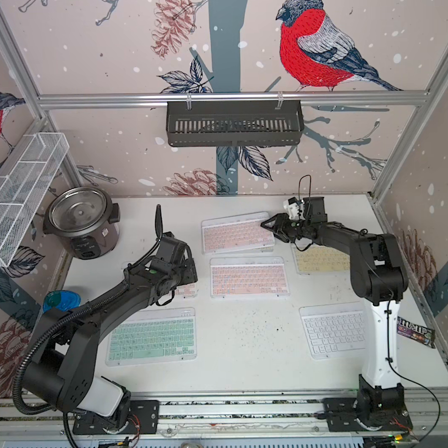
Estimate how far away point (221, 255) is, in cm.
106.1
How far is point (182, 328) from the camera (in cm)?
89.0
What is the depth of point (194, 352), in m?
0.85
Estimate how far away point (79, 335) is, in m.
0.44
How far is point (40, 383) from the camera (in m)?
0.44
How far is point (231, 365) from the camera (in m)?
0.83
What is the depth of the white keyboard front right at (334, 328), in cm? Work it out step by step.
Edges: (329, 302), (339, 355)
Real size ≈ 15.1 cm
Apparent size = √((339 - 329)² + (355 - 302)²) = 54 px
Focal length ≈ 310 px
Distance = focal length × real size / apparent size = 310 × 15.1 / 54 = 86.7 cm
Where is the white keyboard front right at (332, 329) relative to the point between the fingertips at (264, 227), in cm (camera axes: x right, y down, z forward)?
16.3, 29.1, -19.1
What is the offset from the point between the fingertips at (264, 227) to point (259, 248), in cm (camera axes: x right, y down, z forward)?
-2.0, 7.0, -1.4
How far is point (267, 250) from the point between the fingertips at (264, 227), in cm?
7.9
